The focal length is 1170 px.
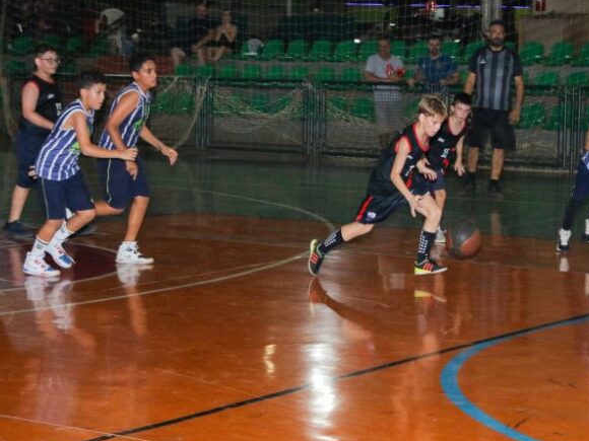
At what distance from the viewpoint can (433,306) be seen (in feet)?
29.1

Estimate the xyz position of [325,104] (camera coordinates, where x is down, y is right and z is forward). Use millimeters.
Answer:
(-2178, 582, 21913)

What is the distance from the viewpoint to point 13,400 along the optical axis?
6261mm

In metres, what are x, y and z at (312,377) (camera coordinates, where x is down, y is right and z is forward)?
(0.91, 0.10, 6.76)

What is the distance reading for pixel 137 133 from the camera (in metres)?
10.8

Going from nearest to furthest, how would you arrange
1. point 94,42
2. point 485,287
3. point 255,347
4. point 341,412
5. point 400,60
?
point 341,412 → point 255,347 → point 485,287 → point 400,60 → point 94,42

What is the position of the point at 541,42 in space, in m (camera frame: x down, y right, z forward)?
(-3.80, 5.26, 24.58)

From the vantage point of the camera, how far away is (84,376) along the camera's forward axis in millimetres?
6776

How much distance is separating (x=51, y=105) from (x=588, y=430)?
748 cm

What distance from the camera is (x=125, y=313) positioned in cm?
854

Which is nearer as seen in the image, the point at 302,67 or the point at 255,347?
the point at 255,347

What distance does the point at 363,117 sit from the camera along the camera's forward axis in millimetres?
21654

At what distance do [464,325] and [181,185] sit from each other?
9.74 meters

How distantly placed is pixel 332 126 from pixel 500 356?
49.2ft

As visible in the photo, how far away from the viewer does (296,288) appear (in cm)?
959

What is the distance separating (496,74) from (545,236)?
14.3 ft

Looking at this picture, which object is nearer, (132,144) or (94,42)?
(132,144)

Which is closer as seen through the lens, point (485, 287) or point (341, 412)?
point (341, 412)

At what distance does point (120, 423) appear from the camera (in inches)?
231

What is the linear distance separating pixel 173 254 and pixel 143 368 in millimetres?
4225

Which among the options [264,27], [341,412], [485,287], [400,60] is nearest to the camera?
[341,412]

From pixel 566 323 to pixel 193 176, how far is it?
1108 centimetres

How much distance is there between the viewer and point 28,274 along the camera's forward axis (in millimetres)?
10066
